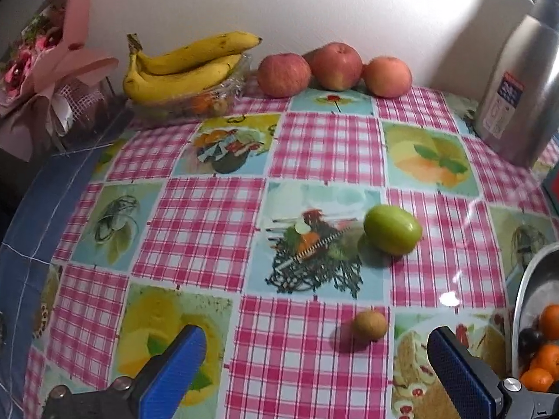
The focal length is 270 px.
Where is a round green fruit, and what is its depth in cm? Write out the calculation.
Location: (393, 229)
Endpoints: (366, 213), (415, 244)
Size in the image = √((415 - 366)² + (244 - 213)²) = 58 px
True size ≈ 4.7 cm
Depth = focal length · true size / size in the image = 270 · 4.7 / 58 = 21.9 cm
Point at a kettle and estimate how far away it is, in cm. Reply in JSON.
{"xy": [518, 133], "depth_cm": 25.4}
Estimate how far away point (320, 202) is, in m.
0.253
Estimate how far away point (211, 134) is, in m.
0.302
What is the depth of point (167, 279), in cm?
21.6
